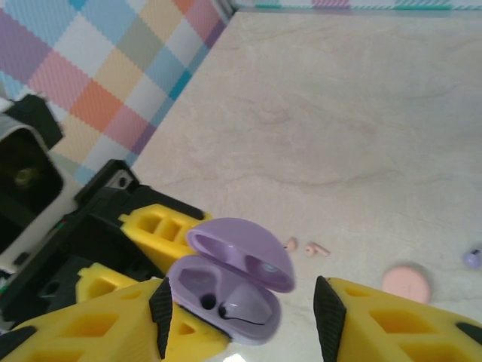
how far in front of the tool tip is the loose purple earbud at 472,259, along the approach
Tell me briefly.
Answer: Close to 18.5 centimetres.
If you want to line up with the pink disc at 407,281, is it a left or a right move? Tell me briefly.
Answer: Looks like right.
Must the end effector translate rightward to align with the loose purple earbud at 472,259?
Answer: Yes
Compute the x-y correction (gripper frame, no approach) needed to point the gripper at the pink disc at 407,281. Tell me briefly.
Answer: Move 19.1 centimetres to the right and 17.7 centimetres down.
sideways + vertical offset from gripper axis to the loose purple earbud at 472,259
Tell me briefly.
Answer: Go 25.6 centimetres to the right and 14.5 centimetres down.
